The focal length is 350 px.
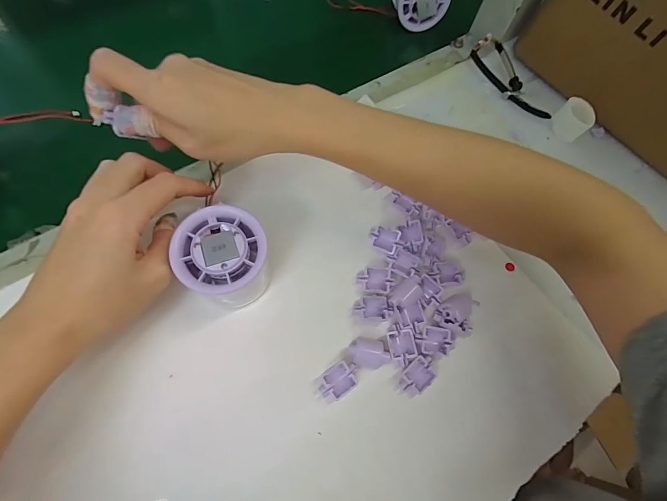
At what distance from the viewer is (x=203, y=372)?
0.244m

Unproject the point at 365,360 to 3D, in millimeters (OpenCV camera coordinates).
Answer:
(23, 79, 249)

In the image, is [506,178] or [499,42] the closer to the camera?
[506,178]

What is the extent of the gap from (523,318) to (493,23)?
30.7 cm

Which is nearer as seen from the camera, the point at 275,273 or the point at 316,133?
the point at 316,133

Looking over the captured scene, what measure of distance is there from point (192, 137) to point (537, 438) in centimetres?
29.8

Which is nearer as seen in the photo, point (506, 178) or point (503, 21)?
point (506, 178)

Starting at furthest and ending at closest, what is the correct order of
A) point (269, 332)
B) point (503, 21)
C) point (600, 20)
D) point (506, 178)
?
point (503, 21), point (600, 20), point (269, 332), point (506, 178)

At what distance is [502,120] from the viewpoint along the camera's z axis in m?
0.341

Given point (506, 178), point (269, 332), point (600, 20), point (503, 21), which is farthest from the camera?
point (503, 21)

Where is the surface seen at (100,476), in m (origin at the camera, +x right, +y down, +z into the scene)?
(-0.145, 0.140, 0.215)

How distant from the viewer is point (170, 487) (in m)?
0.217

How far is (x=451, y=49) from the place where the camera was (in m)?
0.390

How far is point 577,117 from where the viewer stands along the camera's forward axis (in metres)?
0.329

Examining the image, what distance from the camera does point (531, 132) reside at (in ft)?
1.136

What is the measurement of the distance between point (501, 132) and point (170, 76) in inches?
11.49

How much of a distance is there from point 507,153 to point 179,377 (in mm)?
256

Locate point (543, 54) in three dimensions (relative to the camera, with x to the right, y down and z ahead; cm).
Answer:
(21.5, -20.0, 35.4)

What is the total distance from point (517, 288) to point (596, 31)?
0.789ft

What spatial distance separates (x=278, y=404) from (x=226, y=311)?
7.8 cm

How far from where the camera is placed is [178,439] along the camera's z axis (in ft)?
0.743

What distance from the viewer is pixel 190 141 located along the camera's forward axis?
8.46 inches

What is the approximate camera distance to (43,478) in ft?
0.691
